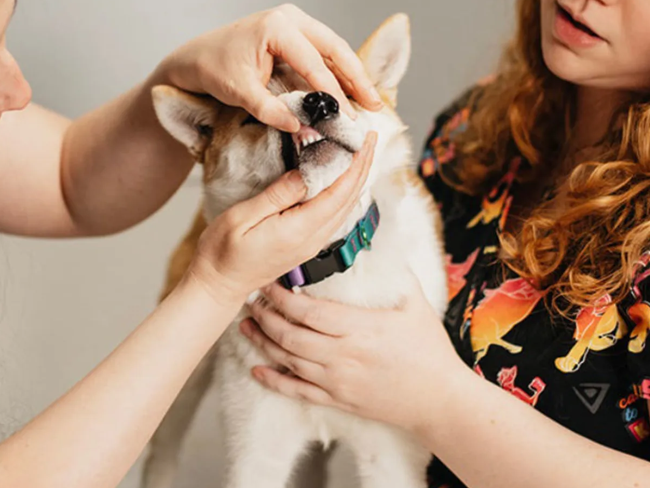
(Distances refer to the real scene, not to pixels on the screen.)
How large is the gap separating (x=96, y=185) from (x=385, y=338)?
0.52 meters

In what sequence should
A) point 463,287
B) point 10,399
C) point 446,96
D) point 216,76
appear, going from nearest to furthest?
point 216,76
point 463,287
point 10,399
point 446,96

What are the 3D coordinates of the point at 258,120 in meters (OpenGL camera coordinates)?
(-0.08, 0.15, -1.05)

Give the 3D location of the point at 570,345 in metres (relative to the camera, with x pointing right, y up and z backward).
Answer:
(0.30, -0.12, -1.11)

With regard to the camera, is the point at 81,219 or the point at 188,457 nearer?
the point at 81,219

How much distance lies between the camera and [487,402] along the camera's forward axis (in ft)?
3.48

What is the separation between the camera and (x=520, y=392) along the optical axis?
115cm

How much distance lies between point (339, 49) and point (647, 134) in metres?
0.40

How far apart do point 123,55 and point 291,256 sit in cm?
111

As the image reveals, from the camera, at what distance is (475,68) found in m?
2.09

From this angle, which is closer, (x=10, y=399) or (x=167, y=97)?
(x=167, y=97)

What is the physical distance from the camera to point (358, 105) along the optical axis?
1.11 meters

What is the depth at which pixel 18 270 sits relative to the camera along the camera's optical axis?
1999 millimetres

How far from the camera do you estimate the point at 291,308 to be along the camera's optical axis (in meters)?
1.09

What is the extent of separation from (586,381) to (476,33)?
3.97ft

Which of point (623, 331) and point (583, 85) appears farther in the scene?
point (583, 85)

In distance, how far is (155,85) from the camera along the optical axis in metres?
1.19

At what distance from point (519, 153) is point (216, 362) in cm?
59

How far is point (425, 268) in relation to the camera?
4.18ft

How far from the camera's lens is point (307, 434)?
1.23 meters

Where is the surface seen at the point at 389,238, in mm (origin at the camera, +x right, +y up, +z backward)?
(85, 8, -1188)

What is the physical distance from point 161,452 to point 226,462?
27 centimetres

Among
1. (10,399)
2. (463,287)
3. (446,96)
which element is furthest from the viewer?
(446,96)
